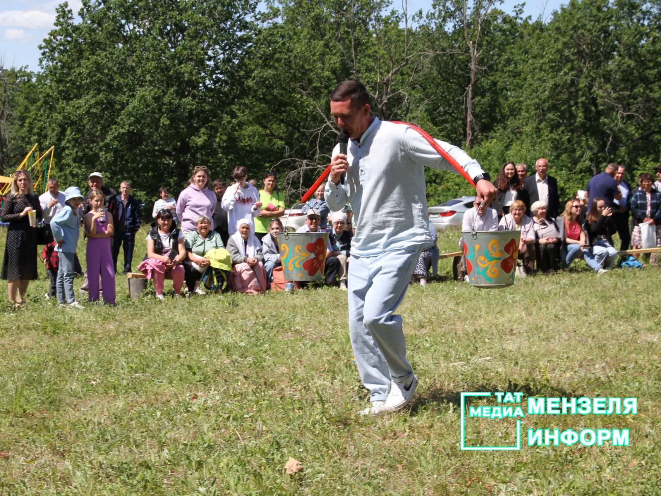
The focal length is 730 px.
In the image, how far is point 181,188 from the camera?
39430 mm

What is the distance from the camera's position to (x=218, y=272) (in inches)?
472

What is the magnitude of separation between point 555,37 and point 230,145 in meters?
17.4

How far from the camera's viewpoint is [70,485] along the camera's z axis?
13.7 ft

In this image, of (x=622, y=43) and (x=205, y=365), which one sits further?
(x=622, y=43)

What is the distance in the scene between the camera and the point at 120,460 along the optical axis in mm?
4445

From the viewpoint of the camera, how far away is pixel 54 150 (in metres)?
37.7

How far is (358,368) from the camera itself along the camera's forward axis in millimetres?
5117

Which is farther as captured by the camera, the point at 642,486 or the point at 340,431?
the point at 340,431

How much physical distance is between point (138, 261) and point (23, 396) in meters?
13.8

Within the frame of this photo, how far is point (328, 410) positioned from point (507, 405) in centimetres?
125

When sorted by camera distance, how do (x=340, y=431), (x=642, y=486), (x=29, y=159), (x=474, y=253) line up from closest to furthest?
(x=642, y=486) → (x=340, y=431) → (x=474, y=253) → (x=29, y=159)

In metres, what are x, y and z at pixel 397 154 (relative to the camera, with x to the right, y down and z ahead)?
(0.44, -0.62, 4.84)

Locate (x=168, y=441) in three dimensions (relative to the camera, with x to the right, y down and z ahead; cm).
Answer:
(-104, 124, 471)

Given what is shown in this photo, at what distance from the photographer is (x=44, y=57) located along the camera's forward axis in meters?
38.9

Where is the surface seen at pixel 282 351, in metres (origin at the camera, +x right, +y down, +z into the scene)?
(-0.46, 0.99, 7.03)

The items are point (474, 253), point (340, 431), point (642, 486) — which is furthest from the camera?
point (474, 253)

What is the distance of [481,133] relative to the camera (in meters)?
45.5

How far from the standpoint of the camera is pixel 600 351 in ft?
22.2

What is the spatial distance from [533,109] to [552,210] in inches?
1031

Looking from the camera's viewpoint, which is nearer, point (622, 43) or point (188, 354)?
point (188, 354)

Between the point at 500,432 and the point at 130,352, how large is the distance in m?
4.01

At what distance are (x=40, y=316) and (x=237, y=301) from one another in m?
2.63
